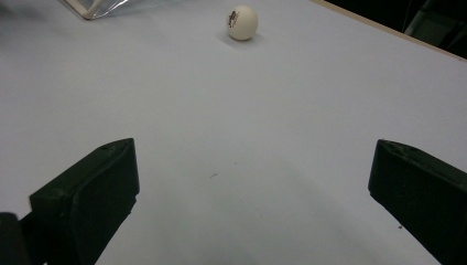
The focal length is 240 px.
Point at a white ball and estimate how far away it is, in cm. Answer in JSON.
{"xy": [242, 18], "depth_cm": 28.0}
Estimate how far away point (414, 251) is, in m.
0.149
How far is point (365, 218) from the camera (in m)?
0.160
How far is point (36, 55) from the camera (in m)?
0.237
